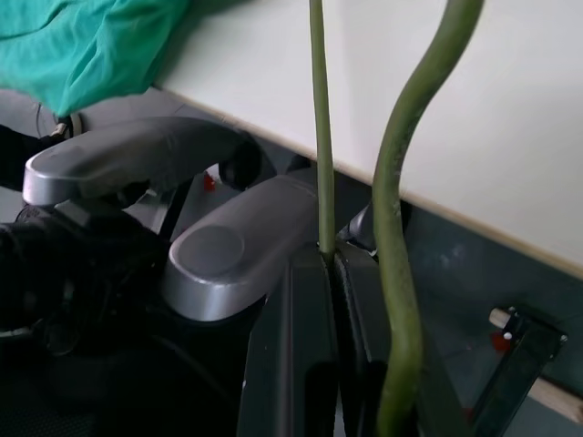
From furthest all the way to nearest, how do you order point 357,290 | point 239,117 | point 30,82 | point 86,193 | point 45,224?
1. point 86,193
2. point 45,224
3. point 30,82
4. point 239,117
5. point 357,290

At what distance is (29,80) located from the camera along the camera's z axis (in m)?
0.209

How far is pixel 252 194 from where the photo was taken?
0.347 m

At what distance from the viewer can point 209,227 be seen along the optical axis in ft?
0.997

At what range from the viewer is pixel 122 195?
42.1cm

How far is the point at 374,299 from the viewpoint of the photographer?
0.218 feet

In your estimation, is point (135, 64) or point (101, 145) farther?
point (101, 145)

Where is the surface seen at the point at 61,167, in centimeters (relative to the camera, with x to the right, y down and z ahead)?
(-23.5, -5.4, 36.8)

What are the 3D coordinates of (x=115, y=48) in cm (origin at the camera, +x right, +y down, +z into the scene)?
(-8.3, -8.2, 17.0)

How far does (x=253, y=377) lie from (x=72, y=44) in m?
0.205

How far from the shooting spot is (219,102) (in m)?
0.161

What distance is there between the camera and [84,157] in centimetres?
38.5

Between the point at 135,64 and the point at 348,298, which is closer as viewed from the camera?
the point at 348,298

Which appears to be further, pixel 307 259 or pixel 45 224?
pixel 45 224

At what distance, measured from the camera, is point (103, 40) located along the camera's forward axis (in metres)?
0.170

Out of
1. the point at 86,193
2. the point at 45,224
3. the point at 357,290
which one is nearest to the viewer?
the point at 357,290

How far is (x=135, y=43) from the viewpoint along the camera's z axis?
0.170m

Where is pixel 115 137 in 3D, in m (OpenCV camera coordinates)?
(-0.205, -0.096, 0.422)

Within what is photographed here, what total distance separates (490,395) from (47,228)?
766 millimetres

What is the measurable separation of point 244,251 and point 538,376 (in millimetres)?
654

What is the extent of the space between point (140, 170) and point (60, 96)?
0.234 meters

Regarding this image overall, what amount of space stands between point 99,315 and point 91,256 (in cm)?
4.6

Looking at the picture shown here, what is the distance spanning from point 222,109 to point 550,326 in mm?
742
